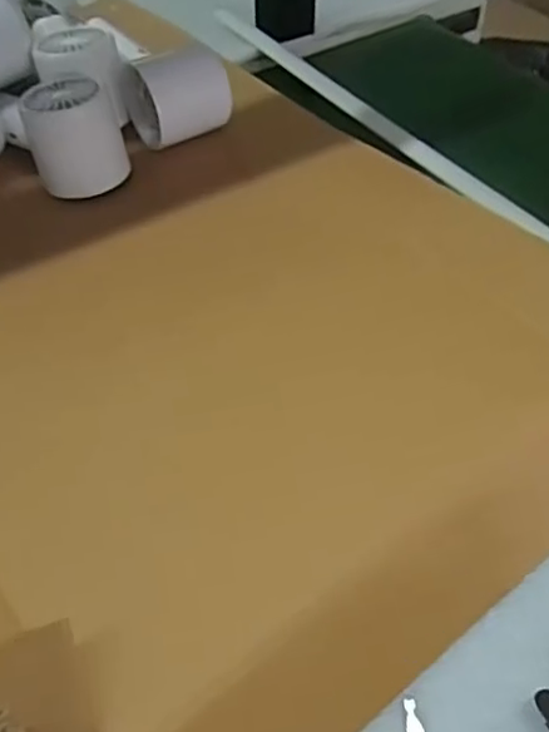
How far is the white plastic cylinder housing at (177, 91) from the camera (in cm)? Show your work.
Opposite edges: (128, 110), (229, 82)
Physical size ≈ 7.0 cm
Size in the image = √((229 − 128)² + (110 − 82)²) = 105 px
Focal length ≈ 710 px
Distance = focal length × physical size / size in the image = 710 × 7.0 / 105 = 47.3 cm
